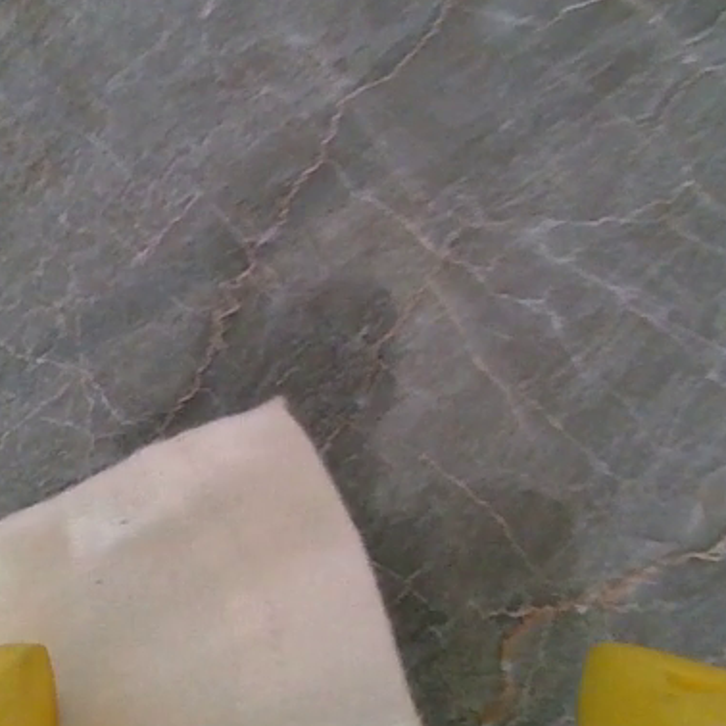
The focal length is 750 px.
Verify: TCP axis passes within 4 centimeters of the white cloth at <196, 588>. Yes.
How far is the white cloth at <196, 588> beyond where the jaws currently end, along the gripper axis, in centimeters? 1.2
